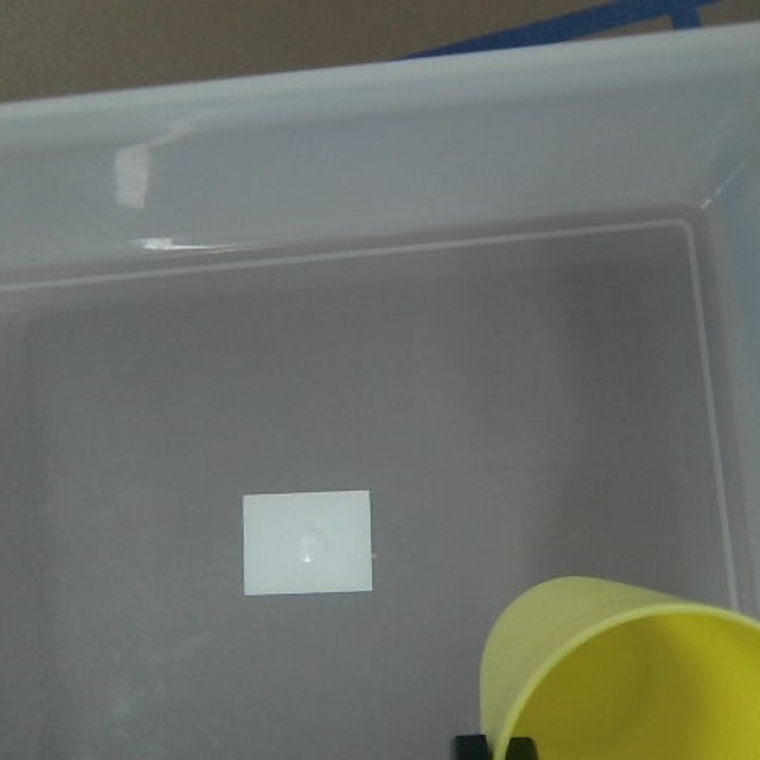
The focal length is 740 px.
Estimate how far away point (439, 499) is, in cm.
25.7
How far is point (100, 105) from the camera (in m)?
0.170
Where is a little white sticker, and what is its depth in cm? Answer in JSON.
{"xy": [304, 539], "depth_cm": 25.8}
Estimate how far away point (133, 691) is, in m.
0.256
